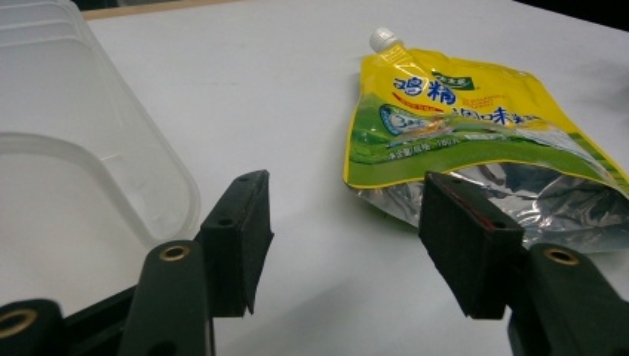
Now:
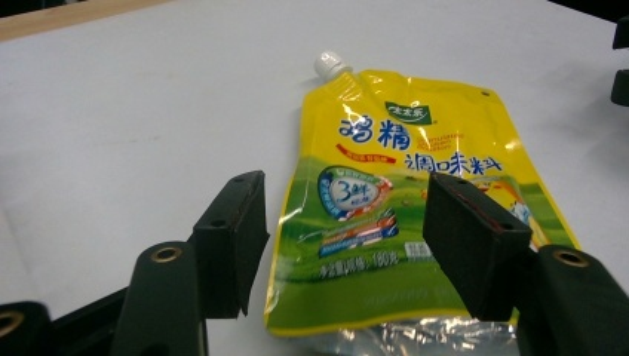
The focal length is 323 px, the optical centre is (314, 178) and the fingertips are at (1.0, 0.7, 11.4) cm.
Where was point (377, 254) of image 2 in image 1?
[440, 140]
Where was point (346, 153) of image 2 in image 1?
[400, 99]
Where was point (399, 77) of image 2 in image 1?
[443, 57]
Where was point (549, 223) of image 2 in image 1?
[592, 156]
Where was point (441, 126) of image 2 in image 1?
[483, 91]
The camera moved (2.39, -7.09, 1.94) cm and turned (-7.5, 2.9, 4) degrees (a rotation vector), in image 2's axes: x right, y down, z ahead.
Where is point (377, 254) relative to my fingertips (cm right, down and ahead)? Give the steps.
In image 1: (440, 140)
Lens distortion: small
Corrected for the turn = (440, 140) rotated by (7.5, -2.9, -4) degrees = (420, 89)
Shift in y = 89 - 254 = -165 px
Pixels from centre = 89 - 178 = -89 px
Depth = (focal length * move down - pixels from centre * move ahead) / shift = (323 * (-7.09) - (-89) * 1.94) / (-165) = (-2290.07 - (-172.66)) / (-165) = -2117.41 / (-165) = 12.8 cm
Right of the camera = (x - centre x) * depth / focal length = (377 - 314) * 12.8 / 323 = 2.5 cm
Down from the camera = (y - centre y) * depth / focal length = (254 - 178) * 12.8 / 323 = 3.0 cm
From the fingertips = (right, down, depth) - fingertips = (2.5, 3.0, 12.8) - (1.0, 0.7, 11.4) = (1.5, 2.3, 1.4) cm
If I closed now, would that point be between the fingertips? no
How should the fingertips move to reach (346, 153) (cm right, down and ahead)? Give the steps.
In image 1: (400, 99)
Lens distortion: small
Corrected for the turn = (400, 99) rotated by (7.5, -2.9, -4) degrees = (379, 48)
Shift in y = 48 - 153 = -105 px
Pixels from centre = 48 - 178 = -130 px
Depth = (focal length * move down - pixels from centre * move ahead) / shift = (323 * (-7.09) - (-130) * 1.94) / (-105) = (-2290.07 - (-252.2)) / (-105) = -2037.87 / (-105) = 19.4 cm
Right of the camera = (x - centre x) * depth / focal length = (346 - 314) * 19.4 / 323 = 1.9 cm
Down from the camera = (y - centre y) * depth / focal length = (153 - 178) * 19.4 / 323 = -1.5 cm
From the fingertips = (right, down, depth) - fingertips = (1.9, -1.5, 19.4) - (1.0, 0.7, 11.4) = (0.9, -2.2, 8.0) cm
If I closed now, would that point be between the fingertips? no
